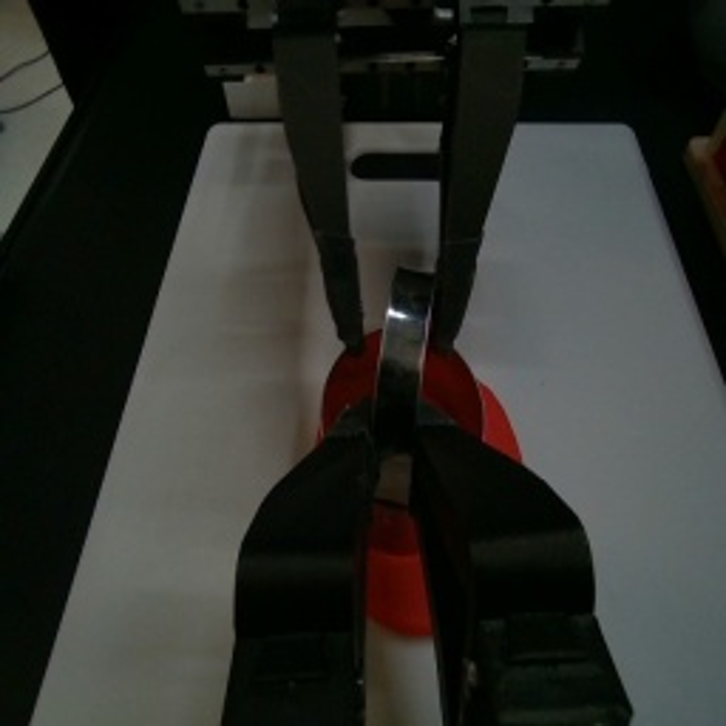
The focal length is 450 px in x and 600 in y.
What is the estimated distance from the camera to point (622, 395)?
0.199 m

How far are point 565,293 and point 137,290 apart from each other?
225 millimetres

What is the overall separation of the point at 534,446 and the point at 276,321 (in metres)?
0.129

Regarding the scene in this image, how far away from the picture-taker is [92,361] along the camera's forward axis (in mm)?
219

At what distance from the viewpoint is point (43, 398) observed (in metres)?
0.211

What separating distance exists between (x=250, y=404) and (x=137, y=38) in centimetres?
29.1

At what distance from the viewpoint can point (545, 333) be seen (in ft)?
0.707

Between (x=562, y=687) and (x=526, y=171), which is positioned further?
(x=526, y=171)

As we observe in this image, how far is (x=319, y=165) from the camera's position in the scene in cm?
14.4

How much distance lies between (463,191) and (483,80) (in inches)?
1.00

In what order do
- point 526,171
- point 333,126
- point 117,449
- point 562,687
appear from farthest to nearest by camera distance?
point 526,171, point 117,449, point 333,126, point 562,687

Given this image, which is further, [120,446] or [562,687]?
[120,446]

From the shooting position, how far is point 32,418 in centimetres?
20.6

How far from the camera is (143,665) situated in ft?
0.521

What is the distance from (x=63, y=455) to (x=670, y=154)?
0.355 m

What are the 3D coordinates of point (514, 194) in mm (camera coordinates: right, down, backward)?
(91, -75, -260)

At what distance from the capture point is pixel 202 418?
202 millimetres

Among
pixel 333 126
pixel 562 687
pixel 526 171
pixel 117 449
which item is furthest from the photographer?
pixel 526 171

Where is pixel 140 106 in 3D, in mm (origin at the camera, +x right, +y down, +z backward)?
(-157, -138, -314)

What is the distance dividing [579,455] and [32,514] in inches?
9.15

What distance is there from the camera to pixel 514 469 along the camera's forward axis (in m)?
0.090

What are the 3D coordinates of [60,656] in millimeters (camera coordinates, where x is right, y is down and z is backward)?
(-110, 80, -161)

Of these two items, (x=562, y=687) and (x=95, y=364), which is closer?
(x=562, y=687)
